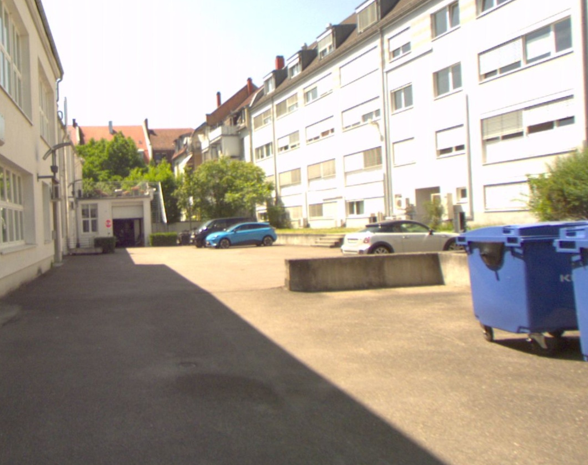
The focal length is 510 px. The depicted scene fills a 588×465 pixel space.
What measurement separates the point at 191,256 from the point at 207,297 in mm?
14279

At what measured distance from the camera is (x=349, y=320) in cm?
858

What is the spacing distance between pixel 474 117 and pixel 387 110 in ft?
21.4

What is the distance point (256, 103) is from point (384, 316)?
45477 millimetres

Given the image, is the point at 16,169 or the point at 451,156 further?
the point at 451,156

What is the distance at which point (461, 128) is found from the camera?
28.6 meters

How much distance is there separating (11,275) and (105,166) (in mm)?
59516

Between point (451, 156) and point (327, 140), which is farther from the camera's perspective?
point (327, 140)

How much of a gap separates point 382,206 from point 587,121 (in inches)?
504

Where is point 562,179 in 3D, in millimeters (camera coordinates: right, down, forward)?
(7316, -1564, 18369)

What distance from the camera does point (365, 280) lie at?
11114mm

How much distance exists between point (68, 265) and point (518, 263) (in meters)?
17.3

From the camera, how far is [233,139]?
5417 centimetres

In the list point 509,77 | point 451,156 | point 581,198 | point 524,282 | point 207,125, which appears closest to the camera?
point 524,282

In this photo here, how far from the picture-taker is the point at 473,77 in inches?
1094

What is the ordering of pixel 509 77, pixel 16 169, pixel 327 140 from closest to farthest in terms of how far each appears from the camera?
pixel 16 169 → pixel 509 77 → pixel 327 140

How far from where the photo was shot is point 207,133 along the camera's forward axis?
66.3 m

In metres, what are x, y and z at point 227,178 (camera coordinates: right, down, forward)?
(-6.13, -4.73, 45.05)

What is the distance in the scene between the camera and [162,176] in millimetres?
49115

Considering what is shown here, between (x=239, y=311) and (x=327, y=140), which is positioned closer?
(x=239, y=311)

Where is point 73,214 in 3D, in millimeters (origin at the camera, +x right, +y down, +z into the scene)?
(-15209, -1257, 32590)

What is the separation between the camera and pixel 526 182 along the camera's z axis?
1015 inches

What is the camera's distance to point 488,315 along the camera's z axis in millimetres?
6490
